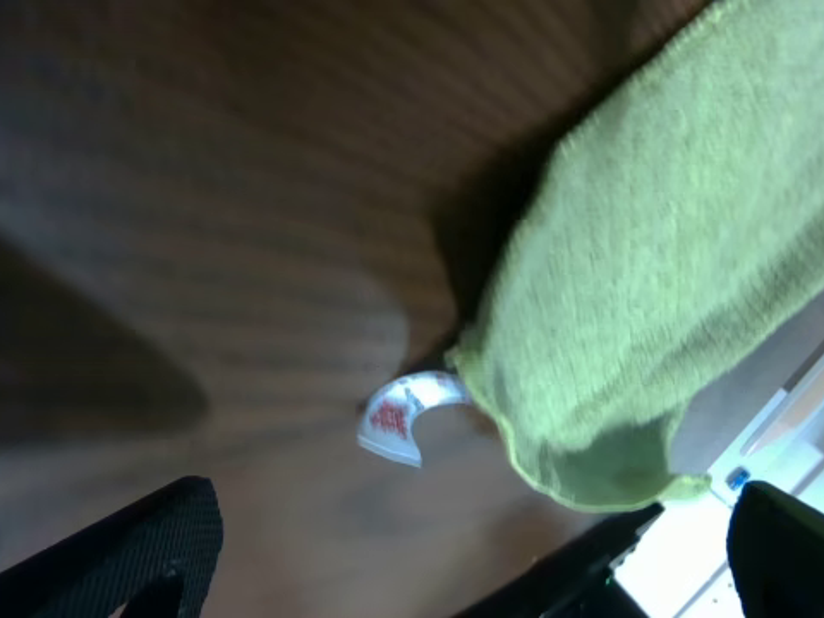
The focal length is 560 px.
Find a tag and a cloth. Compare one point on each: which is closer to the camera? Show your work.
Tag: pixel (421, 392), depth ≈ 15.1 cm
Cloth: pixel (745, 169), depth ≈ 18.7 cm
Compare the depths: 15.1 < 18.7
Closer: tag
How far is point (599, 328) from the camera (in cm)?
19.2
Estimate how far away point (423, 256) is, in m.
0.118
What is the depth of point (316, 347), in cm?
11.3
